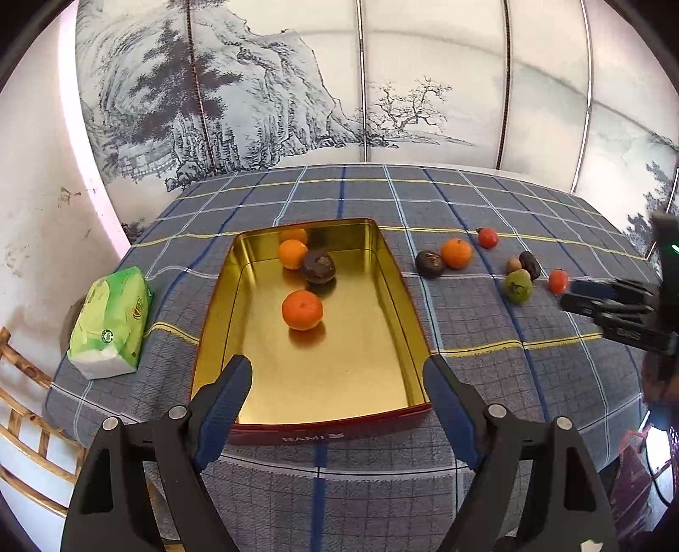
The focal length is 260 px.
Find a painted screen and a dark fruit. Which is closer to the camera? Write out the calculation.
Painted screen: at (297, 94), depth ≈ 60.4 cm
Dark fruit: at (318, 266), depth ≈ 28.8 cm
Compare the depths: 28.8 < 60.4
Answer: dark fruit
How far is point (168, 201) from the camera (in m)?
0.76
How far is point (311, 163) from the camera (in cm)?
76.7
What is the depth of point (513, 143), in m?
0.68
